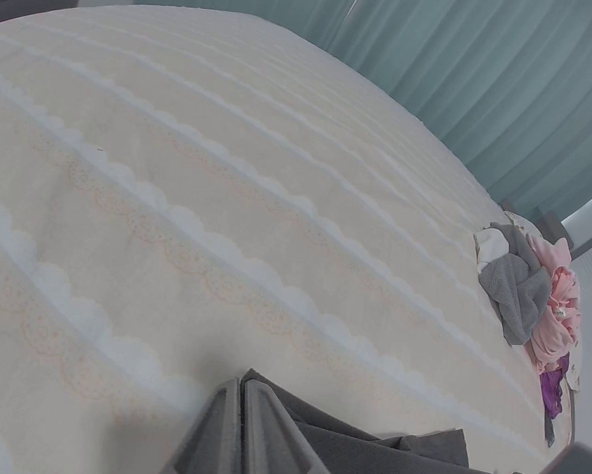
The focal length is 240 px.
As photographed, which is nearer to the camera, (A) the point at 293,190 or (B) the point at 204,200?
(B) the point at 204,200

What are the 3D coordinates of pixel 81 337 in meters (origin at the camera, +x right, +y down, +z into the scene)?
(-0.091, 0.043, 0.072)

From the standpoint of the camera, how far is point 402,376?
155 mm

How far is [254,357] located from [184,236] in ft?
0.254

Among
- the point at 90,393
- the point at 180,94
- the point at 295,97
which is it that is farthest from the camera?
the point at 295,97

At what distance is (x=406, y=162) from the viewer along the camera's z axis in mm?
425

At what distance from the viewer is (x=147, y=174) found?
0.138 m

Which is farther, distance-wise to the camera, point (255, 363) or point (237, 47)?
point (237, 47)

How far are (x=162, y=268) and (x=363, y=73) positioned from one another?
4.953ft

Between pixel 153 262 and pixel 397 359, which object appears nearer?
pixel 153 262

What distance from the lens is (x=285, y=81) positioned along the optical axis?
0.370 metres

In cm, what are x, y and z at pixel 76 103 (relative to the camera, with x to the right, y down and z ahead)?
(-18.0, -12.5, 14.0)

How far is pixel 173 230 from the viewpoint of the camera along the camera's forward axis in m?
0.126

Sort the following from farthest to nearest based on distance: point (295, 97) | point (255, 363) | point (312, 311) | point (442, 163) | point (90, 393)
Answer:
point (442, 163), point (295, 97), point (312, 311), point (255, 363), point (90, 393)

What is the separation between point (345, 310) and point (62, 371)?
163 mm

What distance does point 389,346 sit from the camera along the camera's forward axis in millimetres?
163

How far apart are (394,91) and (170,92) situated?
1380mm

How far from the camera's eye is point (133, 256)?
4.16 inches

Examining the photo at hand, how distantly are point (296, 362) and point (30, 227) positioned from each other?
165 mm

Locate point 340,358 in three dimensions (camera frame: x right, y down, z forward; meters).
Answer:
(0.029, 0.072, 0.137)

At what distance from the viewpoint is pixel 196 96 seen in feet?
0.726

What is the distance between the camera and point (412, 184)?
1.209 feet

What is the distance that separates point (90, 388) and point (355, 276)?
0.177m
